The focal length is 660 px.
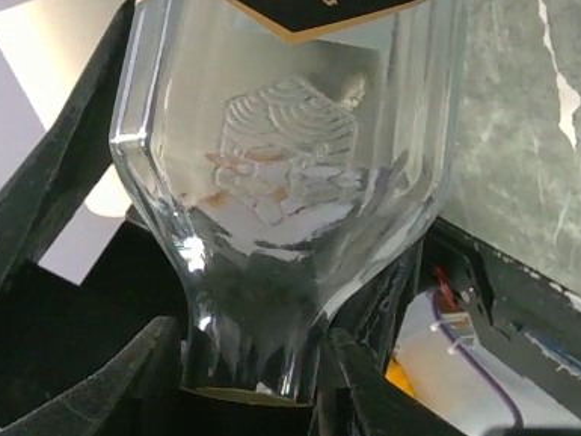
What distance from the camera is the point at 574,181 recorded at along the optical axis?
337 mm

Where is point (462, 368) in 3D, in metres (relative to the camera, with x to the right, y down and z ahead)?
(0.168, 0.148, 0.637)

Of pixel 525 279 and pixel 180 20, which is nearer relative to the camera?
pixel 180 20

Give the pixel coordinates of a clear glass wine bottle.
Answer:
[293, 163]

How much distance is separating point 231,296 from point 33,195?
0.275 feet

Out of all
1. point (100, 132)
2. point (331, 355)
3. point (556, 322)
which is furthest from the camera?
point (556, 322)

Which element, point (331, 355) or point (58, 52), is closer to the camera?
point (331, 355)

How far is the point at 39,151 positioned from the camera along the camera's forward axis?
0.181 metres

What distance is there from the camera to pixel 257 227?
125 millimetres

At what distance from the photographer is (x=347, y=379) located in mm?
102

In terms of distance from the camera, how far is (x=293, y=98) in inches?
4.91

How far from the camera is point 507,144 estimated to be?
1.250 ft

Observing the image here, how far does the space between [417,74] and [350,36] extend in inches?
0.59

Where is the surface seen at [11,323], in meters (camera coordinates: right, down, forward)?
(-0.084, 0.032, 0.195)

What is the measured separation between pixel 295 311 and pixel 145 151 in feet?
0.140

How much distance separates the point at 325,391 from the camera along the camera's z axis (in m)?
0.121

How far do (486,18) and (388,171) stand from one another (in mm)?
248

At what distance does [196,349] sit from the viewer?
0.134 m
